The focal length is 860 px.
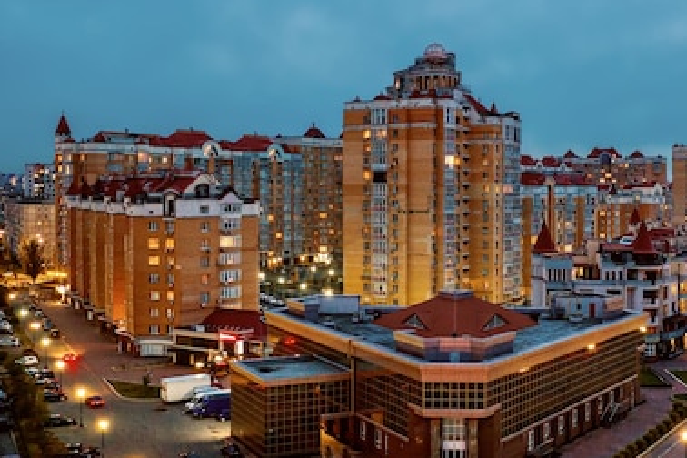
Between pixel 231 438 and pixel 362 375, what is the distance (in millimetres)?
10639

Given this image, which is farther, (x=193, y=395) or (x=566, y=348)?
(x=193, y=395)

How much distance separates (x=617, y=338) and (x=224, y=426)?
29154 millimetres

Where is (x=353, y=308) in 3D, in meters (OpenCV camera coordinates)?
(0.84, 6.13, 67.23)

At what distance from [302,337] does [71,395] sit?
21441 mm

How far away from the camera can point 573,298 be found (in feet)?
217

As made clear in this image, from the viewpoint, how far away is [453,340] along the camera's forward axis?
49548mm

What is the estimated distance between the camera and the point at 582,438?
57.8 metres

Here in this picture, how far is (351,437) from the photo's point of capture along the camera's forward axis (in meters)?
56.6

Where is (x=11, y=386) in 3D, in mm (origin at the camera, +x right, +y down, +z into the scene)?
(-23215, 11048, 63670)

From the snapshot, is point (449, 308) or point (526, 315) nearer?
point (449, 308)

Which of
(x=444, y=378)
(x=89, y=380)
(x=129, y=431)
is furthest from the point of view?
(x=89, y=380)

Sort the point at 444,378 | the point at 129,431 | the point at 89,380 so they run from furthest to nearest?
1. the point at 89,380
2. the point at 129,431
3. the point at 444,378

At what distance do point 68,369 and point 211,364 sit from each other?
509 inches

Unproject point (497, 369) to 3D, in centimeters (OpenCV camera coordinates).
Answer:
(873, 801, 4863)

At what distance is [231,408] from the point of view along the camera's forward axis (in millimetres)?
60071

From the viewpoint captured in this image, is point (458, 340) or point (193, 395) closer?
point (458, 340)

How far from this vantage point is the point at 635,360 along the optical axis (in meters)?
65.1

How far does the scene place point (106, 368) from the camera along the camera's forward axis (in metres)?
82.7

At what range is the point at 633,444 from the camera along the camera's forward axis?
54.4 metres

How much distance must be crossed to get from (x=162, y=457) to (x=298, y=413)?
8880 millimetres

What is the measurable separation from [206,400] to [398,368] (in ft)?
68.2

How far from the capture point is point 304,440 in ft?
184
